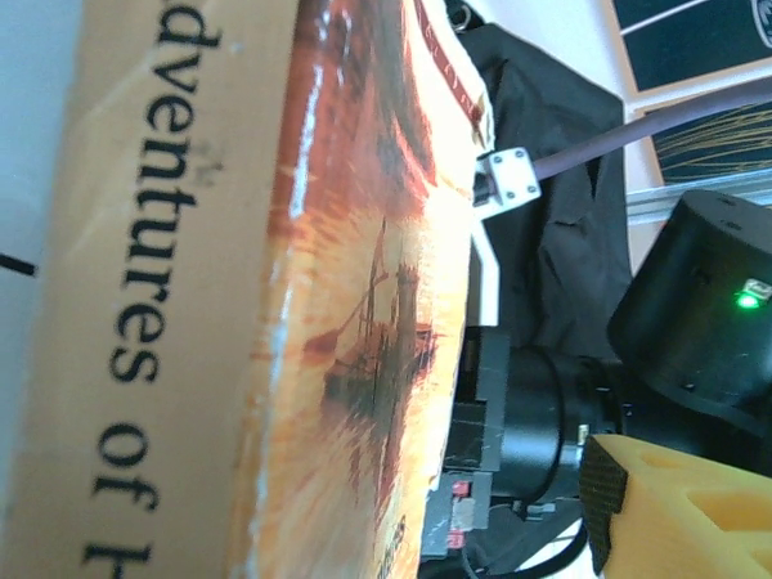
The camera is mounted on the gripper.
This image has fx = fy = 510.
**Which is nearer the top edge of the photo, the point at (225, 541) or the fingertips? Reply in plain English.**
The fingertips are nearer the top of the photo than the point at (225, 541).

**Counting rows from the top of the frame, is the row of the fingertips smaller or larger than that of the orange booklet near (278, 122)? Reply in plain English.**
The row number is larger for the fingertips.

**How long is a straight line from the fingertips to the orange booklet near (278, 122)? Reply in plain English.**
It's 6.8 centimetres.

